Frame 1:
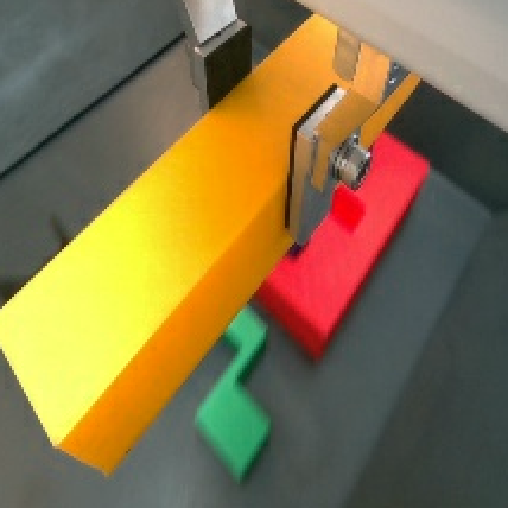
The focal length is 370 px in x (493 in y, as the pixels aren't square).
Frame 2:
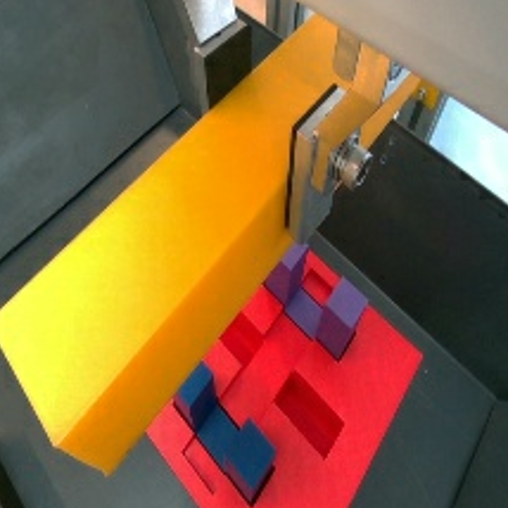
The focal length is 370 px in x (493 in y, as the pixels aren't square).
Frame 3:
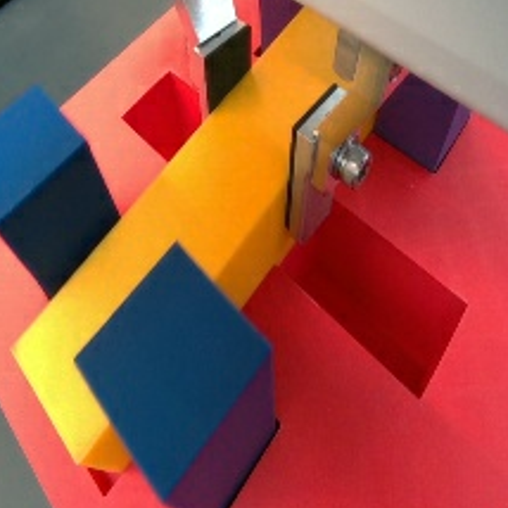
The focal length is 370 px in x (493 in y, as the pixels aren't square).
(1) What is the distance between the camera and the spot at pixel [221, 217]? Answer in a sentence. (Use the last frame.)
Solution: From the lens, the spot at pixel [221, 217] is about 13 cm away.
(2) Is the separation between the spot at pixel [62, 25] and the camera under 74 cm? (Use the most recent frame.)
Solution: Yes.
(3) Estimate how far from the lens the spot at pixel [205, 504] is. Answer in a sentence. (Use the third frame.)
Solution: The camera sees the spot at pixel [205, 504] at a depth of 9 cm.
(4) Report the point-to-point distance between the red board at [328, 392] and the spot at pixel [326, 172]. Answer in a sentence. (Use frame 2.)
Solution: The actual distance between the red board at [328, 392] and the spot at pixel [326, 172] is close to 28 cm.
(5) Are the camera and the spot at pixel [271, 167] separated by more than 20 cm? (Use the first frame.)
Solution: No.
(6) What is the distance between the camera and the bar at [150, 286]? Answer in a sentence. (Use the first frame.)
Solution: The camera is separated from the bar at [150, 286] by 11 cm.
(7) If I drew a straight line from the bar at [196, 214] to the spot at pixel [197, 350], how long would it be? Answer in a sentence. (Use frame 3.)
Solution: As the crow flies, the bar at [196, 214] to the spot at pixel [197, 350] is 6 cm.
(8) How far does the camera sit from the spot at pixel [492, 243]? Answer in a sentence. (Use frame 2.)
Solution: Relative to the camera, the spot at pixel [492, 243] sits at a depth of 34 cm.
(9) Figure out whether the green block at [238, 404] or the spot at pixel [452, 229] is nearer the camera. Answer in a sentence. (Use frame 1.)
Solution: Of the spot at pixel [452, 229] and the green block at [238, 404], the lower depth value goes to the green block at [238, 404].
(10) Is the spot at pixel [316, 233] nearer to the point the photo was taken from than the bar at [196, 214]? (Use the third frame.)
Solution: No.
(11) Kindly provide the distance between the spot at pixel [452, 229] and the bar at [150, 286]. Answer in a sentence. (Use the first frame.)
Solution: The distance from the spot at pixel [452, 229] to the bar at [150, 286] is 48 cm.
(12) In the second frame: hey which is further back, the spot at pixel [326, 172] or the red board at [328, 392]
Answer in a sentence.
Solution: Of the spot at pixel [326, 172] and the red board at [328, 392], the more remote from the camera is the red board at [328, 392].
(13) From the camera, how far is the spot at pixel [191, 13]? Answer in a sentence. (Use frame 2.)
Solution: The spot at pixel [191, 13] is at a depth of 13 cm.
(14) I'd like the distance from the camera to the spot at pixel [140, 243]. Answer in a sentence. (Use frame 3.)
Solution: Seen from the camera, the spot at pixel [140, 243] lies at a depth of 13 cm.
